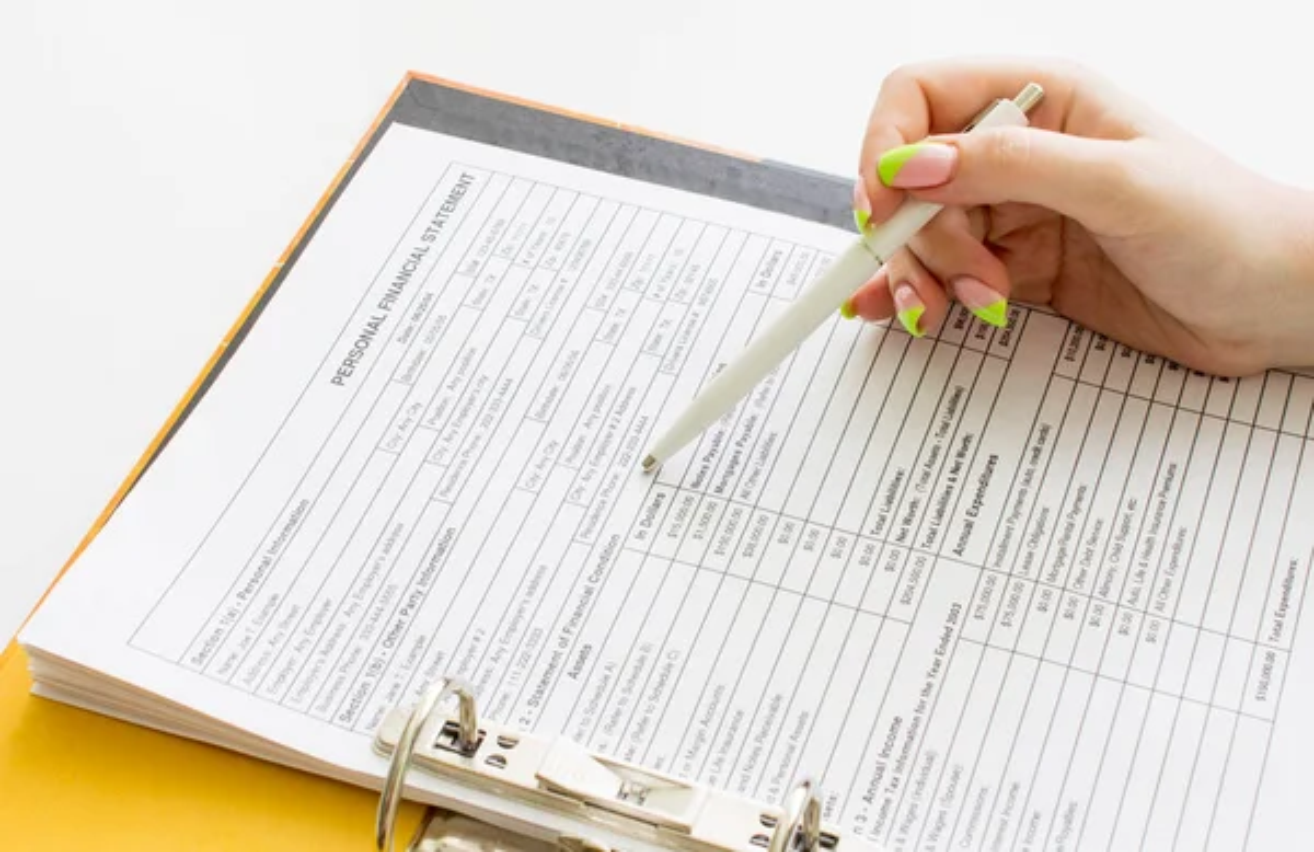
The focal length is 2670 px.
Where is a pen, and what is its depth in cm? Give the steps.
Pixel: (820, 298)
Edges: (644, 469), (1039, 88)
Size in the image = √((1039 - 644)² + (469 - 88)²) = 549 px
Physical size ≈ 13.3 cm
Distance = focal length × physical size / size in the image = 2670 × 13.3 / 549 = 64.7 cm
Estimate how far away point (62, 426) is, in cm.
71.4
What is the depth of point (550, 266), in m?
0.702
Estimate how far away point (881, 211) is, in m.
0.654
